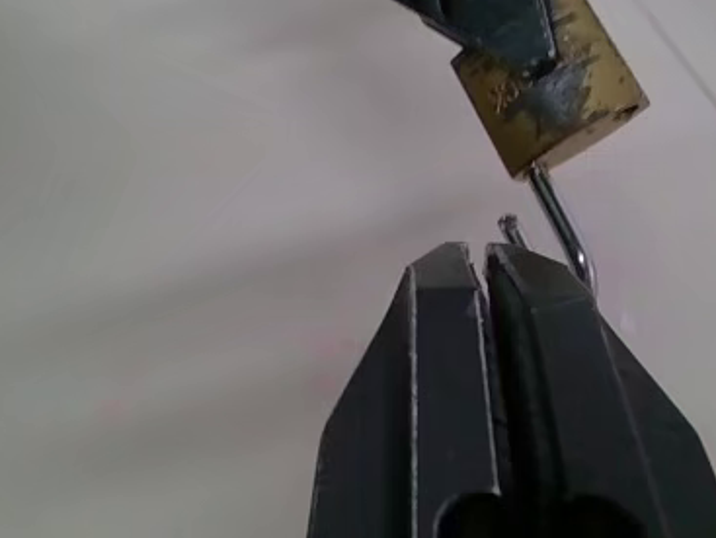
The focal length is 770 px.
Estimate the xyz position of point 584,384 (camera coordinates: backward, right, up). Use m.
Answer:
(-0.065, 0.019, -0.010)

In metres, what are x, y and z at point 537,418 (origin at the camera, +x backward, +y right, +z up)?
(-0.063, 0.015, -0.012)

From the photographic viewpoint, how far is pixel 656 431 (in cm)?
6.4

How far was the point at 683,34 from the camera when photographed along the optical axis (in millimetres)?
326

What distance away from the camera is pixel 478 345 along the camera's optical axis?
0.072 meters

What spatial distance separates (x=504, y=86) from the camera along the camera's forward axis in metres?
0.123

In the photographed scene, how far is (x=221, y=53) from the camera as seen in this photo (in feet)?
0.827

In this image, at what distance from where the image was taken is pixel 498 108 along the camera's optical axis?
12.5 centimetres

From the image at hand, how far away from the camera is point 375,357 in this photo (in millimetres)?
73

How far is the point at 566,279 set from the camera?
7.8cm
